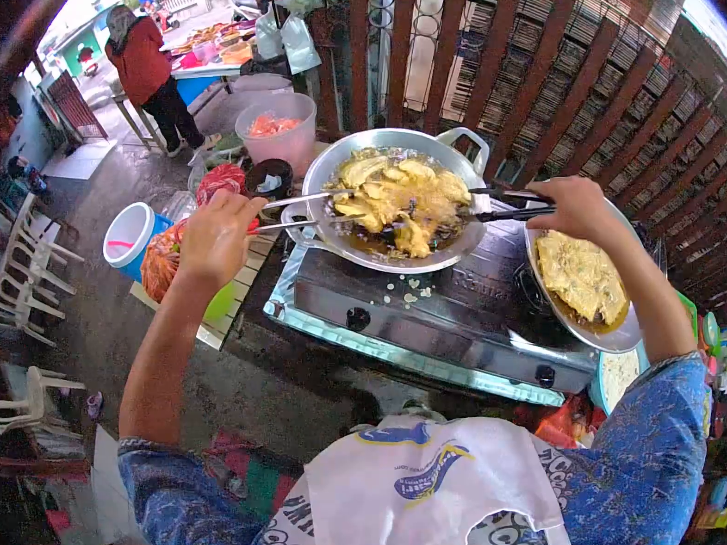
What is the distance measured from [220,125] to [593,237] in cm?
242.8

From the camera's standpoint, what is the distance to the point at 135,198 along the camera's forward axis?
188.8 centimetres

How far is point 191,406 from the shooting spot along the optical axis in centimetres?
116.9

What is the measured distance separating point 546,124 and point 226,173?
4.570ft

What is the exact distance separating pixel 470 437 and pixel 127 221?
1031mm

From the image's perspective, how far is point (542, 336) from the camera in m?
0.487

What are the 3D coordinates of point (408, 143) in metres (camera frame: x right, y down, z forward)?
(0.092, -0.274, 0.556)

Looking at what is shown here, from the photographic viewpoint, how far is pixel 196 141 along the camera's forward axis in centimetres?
172.6

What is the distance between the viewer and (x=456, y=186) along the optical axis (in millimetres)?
508

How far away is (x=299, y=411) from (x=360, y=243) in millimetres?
995

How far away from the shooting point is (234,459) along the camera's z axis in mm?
1051

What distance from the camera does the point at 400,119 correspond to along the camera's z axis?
122.1 centimetres

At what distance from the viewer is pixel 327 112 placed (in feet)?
4.143

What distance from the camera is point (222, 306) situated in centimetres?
84.5

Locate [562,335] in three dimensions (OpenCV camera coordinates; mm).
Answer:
(409, 127, 471)

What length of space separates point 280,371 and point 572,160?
1.725 m

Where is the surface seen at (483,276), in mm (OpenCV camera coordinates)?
(242, 7, 537)
